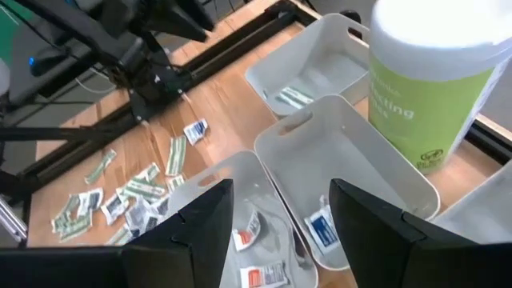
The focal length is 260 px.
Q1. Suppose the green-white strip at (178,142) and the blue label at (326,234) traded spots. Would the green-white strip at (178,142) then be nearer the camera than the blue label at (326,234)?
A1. yes

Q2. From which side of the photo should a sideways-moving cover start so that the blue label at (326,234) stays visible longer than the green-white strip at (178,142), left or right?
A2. left

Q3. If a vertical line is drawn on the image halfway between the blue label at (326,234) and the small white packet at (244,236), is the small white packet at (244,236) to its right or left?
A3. left

